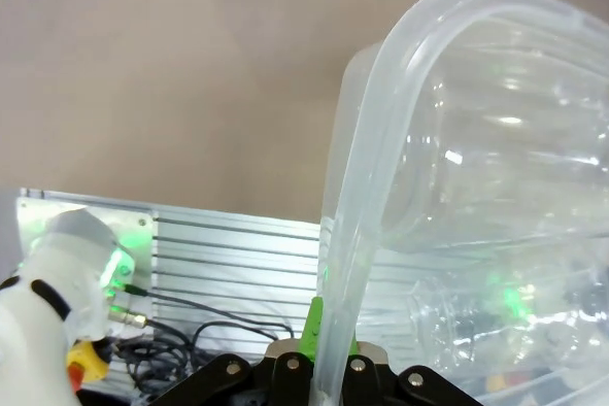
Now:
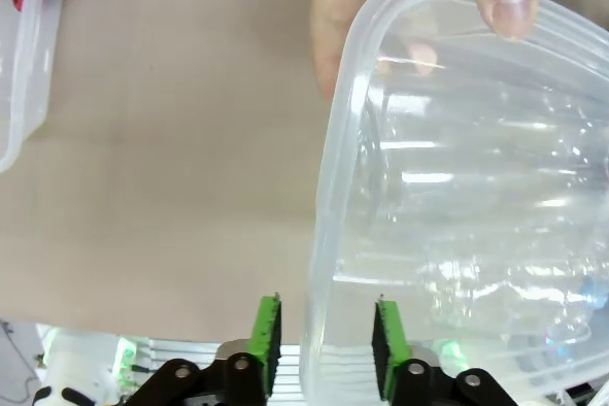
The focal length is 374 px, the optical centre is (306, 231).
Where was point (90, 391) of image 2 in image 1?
[67, 292]
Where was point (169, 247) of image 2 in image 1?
[202, 66]
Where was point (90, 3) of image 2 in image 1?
out of view
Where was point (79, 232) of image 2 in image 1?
[98, 48]
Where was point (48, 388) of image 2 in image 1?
[17, 278]
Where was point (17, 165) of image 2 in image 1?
out of view
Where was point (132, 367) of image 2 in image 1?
[126, 287]
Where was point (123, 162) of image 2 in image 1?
out of view
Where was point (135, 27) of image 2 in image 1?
out of view
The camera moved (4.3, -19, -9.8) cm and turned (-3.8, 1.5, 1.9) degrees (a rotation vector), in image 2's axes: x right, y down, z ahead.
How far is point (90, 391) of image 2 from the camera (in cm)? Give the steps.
In image 1: (67, 292)
Lens distortion: too large to triangulate
Estimated depth ~ 47.6 cm
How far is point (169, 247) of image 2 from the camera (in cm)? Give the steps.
In image 1: (202, 66)
Lens distortion: too large to triangulate
Estimated depth ~ 40.2 cm
